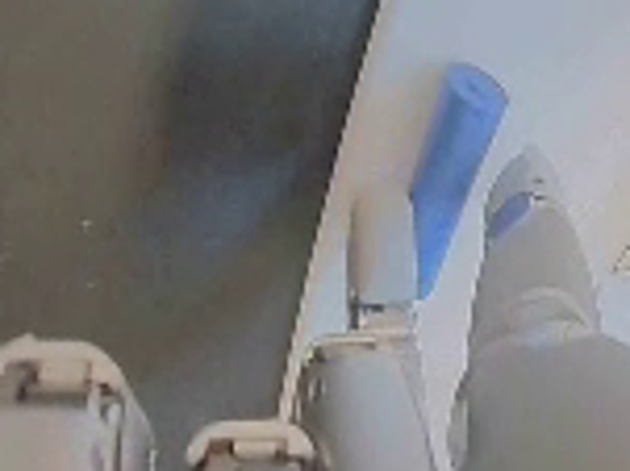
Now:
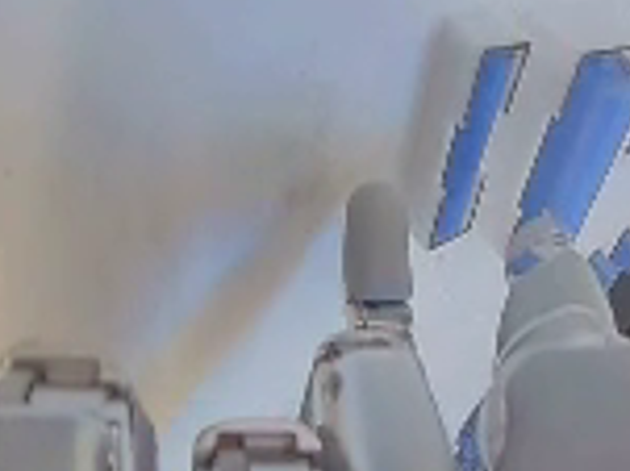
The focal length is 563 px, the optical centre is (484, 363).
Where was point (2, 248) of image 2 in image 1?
[397, 126]
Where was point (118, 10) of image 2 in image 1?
[536, 9]
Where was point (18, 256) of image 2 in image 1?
[403, 139]
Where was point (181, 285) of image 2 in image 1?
[469, 219]
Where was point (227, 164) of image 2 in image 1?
[535, 145]
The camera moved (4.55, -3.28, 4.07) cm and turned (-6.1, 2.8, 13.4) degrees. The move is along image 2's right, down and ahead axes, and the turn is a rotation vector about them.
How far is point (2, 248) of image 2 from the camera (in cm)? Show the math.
Match in image 1: (397, 126)
Lens distortion: too large to triangulate
Depth by eye ≈ 7.3 cm
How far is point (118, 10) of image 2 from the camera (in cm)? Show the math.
Match in image 1: (536, 9)
Lens distortion: too large to triangulate
Depth by eye ≈ 6.9 cm
